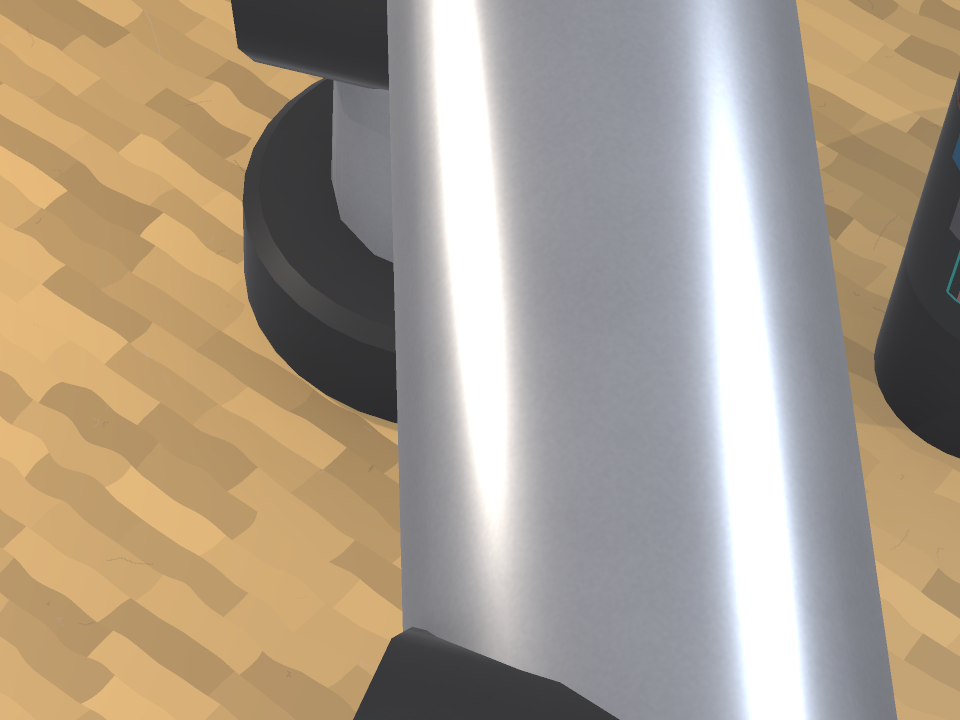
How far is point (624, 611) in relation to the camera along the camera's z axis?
0.273 meters

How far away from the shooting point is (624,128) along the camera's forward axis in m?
0.309

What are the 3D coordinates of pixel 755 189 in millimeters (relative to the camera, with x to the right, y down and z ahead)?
(37, -23, 311)

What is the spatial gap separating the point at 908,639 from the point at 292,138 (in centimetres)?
19.6

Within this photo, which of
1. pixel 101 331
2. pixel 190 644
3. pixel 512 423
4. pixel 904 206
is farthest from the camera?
pixel 904 206

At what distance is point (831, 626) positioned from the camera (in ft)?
0.919

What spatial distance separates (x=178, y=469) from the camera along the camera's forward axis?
566 millimetres

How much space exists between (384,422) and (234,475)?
4.0cm

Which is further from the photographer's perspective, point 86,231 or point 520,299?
point 86,231

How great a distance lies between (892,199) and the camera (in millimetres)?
638

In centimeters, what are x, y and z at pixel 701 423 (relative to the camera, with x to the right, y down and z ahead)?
(2.7, 0.8, 28.7)

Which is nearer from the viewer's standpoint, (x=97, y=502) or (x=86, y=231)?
(x=97, y=502)

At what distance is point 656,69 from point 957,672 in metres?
0.269

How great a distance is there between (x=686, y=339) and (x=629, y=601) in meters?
0.038

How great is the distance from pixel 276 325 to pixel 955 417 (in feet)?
0.555

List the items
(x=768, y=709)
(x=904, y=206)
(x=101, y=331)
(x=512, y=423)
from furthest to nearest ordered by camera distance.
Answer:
(x=904, y=206), (x=101, y=331), (x=512, y=423), (x=768, y=709)

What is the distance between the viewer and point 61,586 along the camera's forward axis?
543 millimetres

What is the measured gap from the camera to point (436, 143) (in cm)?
32.3

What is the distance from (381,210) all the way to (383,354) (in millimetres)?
34

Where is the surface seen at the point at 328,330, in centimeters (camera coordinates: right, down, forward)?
(-3.6, -0.7, 55.8)

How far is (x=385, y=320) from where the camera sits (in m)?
0.554

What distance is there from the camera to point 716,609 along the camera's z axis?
0.274 meters

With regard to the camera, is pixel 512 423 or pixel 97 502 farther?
pixel 97 502
